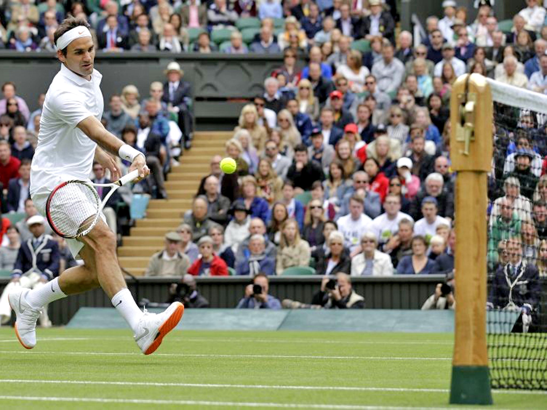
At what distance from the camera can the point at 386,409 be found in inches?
224

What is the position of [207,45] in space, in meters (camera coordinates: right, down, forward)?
(-1.42, -3.43, 26.66)

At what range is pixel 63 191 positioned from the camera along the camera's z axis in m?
8.98

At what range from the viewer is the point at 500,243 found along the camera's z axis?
9555 mm

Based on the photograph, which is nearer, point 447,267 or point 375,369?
point 375,369

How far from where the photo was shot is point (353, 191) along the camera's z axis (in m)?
20.5

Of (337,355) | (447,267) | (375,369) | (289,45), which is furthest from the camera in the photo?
(289,45)

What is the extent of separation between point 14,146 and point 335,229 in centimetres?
746

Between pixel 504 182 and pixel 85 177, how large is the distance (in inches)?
129

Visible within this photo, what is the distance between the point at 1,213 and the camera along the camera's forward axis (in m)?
22.1

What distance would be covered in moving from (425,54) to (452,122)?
18120 millimetres

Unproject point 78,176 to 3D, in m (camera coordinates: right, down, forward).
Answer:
(-1.47, -0.22, 9.36)

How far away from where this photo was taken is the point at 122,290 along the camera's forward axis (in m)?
8.99

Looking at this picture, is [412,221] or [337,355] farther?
[412,221]

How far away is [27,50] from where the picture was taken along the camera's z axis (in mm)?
26984

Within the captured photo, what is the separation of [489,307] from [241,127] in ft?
47.7

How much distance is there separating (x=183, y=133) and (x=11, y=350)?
1464 centimetres

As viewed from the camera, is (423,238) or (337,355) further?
(423,238)

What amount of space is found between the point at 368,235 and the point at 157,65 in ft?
31.5

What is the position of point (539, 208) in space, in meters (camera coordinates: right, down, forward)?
(2.17, 0.02, 10.11)

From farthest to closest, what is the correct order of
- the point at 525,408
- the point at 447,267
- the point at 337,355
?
the point at 447,267
the point at 337,355
the point at 525,408

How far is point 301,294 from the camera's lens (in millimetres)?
18406

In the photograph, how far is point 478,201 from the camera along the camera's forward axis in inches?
232
